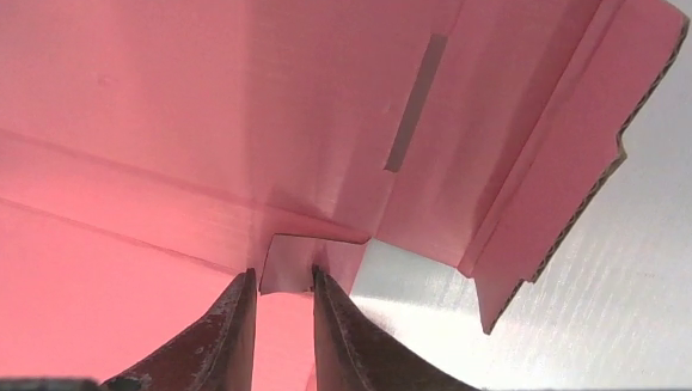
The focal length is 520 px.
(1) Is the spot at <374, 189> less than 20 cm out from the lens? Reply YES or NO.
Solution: YES.
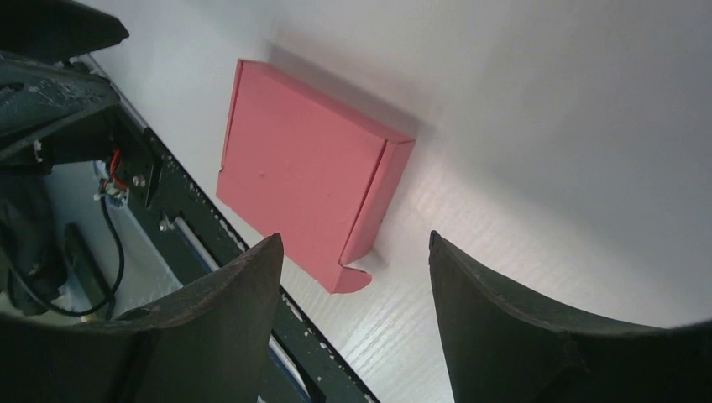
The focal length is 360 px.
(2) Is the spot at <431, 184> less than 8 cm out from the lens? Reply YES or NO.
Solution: NO.
